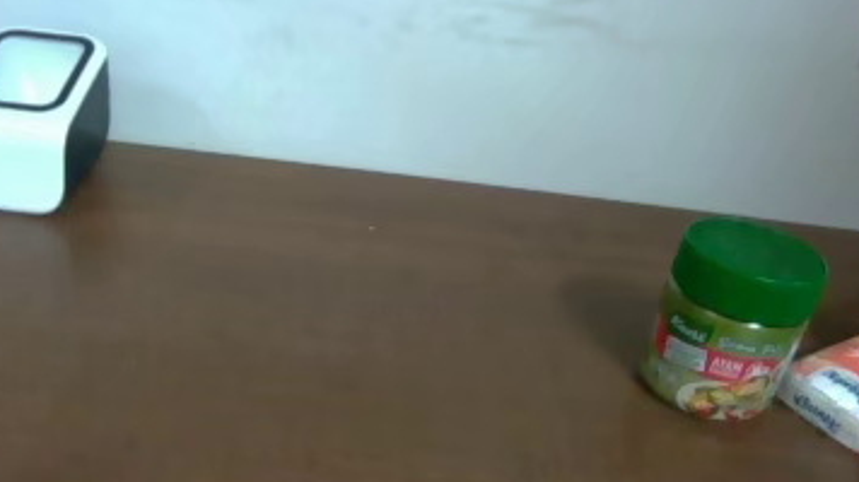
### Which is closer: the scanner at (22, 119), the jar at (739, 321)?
jar

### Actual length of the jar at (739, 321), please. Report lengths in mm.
99

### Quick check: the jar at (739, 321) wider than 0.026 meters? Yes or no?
Yes.

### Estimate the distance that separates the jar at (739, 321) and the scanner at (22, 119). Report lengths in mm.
422

